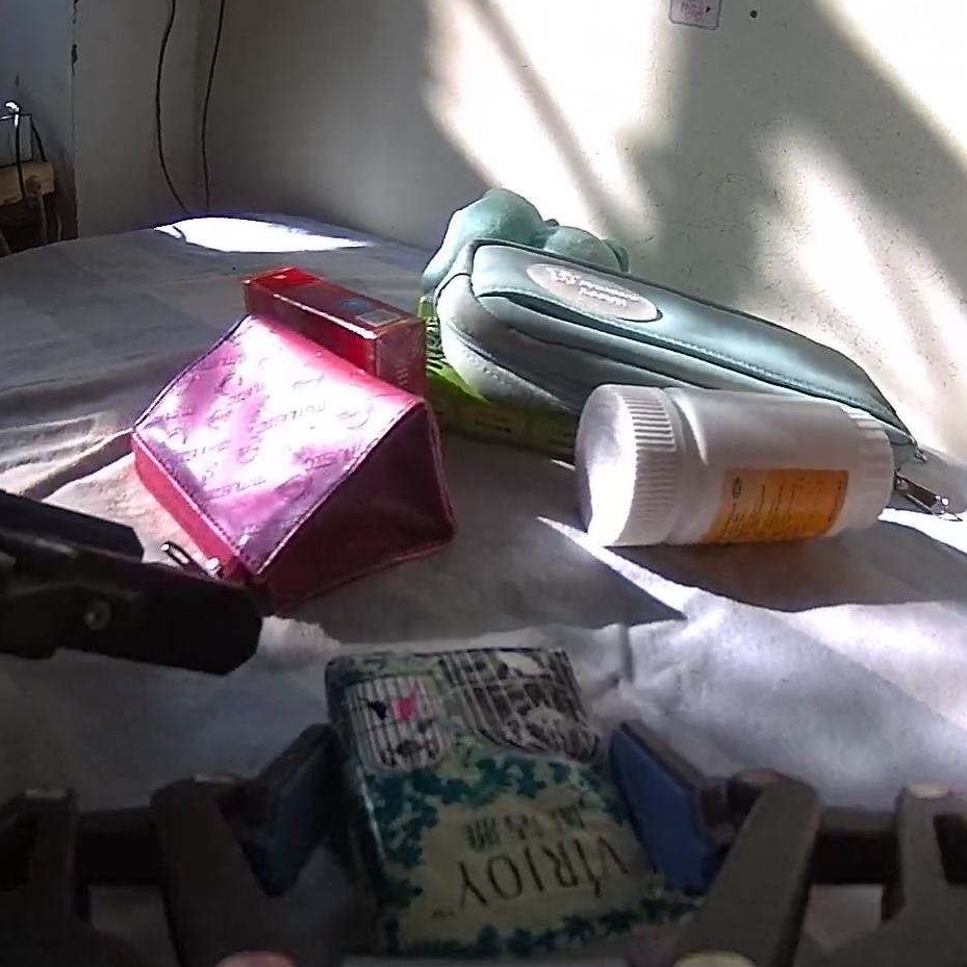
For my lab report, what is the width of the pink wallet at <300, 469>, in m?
around 0.075 m

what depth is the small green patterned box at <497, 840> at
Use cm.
around 11.1 cm

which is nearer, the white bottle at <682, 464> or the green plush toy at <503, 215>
the white bottle

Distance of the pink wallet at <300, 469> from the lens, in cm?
around 20.8 cm

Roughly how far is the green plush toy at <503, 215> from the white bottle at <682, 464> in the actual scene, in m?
around 0.267 m

